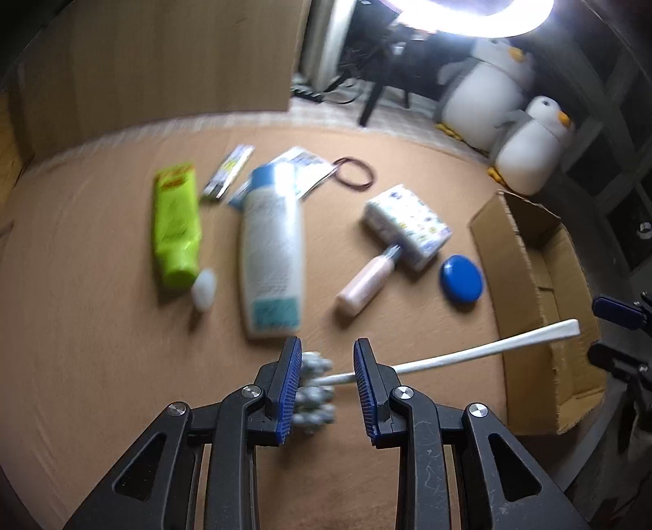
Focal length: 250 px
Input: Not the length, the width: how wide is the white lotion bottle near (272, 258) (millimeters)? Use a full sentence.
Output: The real width of the white lotion bottle near (272, 258) is roughly 47 mm.
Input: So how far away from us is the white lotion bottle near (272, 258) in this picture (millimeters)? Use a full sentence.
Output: The z-distance from the camera to the white lotion bottle near (272, 258) is 171 mm.
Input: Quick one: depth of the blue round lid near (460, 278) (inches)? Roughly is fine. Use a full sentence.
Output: The range from the camera to the blue round lid near (460, 278) is 8 in.
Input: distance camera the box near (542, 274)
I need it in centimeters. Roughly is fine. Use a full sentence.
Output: The camera is separated from the box near (542, 274) by 26 cm.
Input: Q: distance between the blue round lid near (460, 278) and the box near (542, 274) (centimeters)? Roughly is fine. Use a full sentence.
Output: The box near (542, 274) lies at a distance from the blue round lid near (460, 278) of about 19 cm.
